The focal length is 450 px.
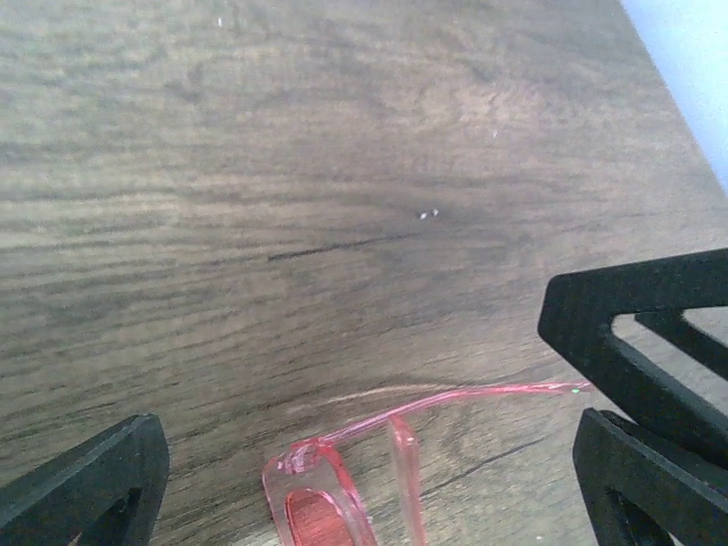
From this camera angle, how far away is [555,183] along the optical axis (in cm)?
27.8

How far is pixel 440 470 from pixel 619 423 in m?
0.107

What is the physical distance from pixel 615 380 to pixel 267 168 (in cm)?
15.1

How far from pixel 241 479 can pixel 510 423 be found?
0.118 m

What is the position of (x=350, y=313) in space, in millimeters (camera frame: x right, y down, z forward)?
(-7, 15, 181)

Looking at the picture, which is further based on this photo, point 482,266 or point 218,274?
point 482,266

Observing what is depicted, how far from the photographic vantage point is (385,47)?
24.9 cm

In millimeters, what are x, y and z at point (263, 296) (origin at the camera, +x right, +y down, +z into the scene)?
(-39, 7, 167)

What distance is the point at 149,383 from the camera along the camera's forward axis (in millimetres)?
140

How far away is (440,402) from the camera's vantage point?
0.186 m

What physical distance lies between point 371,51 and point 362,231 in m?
0.113

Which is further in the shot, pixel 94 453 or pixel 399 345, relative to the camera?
pixel 399 345

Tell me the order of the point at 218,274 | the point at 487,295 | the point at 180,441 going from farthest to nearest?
the point at 487,295, the point at 218,274, the point at 180,441

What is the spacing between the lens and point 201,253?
6.38 inches

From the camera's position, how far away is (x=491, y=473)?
7.29 inches

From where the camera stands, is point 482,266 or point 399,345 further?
point 482,266

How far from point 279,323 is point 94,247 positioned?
0.218 ft

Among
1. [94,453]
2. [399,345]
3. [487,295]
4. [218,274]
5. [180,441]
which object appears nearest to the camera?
[94,453]

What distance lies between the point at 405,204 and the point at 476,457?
4.63 inches

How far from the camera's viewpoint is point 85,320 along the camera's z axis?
0.138 meters

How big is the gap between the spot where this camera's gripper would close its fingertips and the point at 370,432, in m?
0.076

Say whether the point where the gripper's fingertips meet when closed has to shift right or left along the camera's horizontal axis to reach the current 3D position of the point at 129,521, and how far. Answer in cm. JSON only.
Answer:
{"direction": "left", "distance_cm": 4.5}

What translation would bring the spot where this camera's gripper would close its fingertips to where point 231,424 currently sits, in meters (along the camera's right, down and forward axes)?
(-0.046, 0.014, 0.052)

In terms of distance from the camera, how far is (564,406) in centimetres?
21.7

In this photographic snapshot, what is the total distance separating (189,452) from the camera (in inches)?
5.45

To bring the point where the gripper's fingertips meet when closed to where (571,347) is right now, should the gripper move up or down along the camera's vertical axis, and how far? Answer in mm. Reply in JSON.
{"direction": "up", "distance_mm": 20}

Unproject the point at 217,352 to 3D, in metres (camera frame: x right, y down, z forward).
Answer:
(-0.052, 0.026, 0.153)
